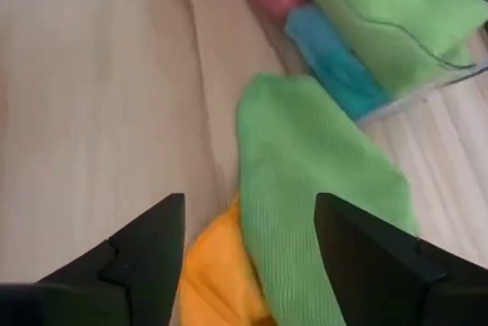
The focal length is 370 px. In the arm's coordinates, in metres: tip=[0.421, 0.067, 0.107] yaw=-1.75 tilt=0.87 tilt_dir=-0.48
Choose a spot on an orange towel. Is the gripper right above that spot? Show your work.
Orange towel: at (225, 310)
Spot straight below the gripper: (168, 263)
Error right in the picture ≈ 0.029 m
Error up in the picture ≈ -0.025 m
Picture right, in the arm's axes = (cos(yaw), sin(yaw)) = (cos(-1.75), sin(-1.75)) = (-0.178, -0.984)
Picture up, in the arm's axes = (-sin(yaw), cos(yaw)) = (0.984, -0.178)
Move = error right × picture right + error up × picture up = 0.029 × (-0.178, -0.984) + (-0.025) × (0.984, -0.178) = (-0.030, -0.024) m
New position = tip + move = (0.421, 0.067) + (-0.030, -0.024) = (0.391, 0.043) m
Length of the move = √((-0.030)² + (-0.024)²) = 0.038 m
Lined up (within 0.02 m)? 0.038 ≥ 0.02, so no
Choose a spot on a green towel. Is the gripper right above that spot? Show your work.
Green towel: at (308, 155)
Spot straight below the gripper: (168, 263)
Error right in the picture ≈ 0.088 m
Error up in the picture ≈ 0.073 m
Picture right, in the arm's axes = (cos(yaw), sin(yaw)) = (cos(-1.75), sin(-1.75)) = (-0.178, -0.984)
Picture up, in the arm's axes = (-sin(yaw), cos(yaw)) = (0.984, -0.178)
Move = error right × picture right + error up × picture up = 0.088 × (-0.178, -0.984) + 0.073 × (0.984, -0.178) = (0.056, -0.100) m
New position = tip + move = (0.421, 0.067) + (0.056, -0.100) = (0.477, -0.033) m
Length of the move = √(0.056² + (-0.100)²) = 0.115 m
Lined up (within 0.02 m)? 0.115 ≥ 0.02, so no
